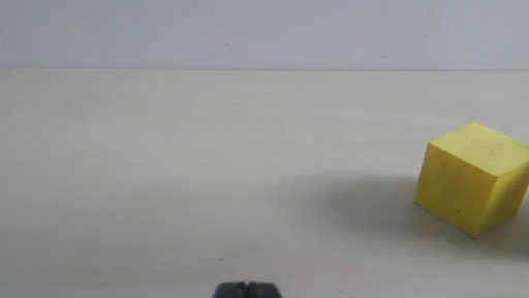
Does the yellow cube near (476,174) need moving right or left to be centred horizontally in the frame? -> left
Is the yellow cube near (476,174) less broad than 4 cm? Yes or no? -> no
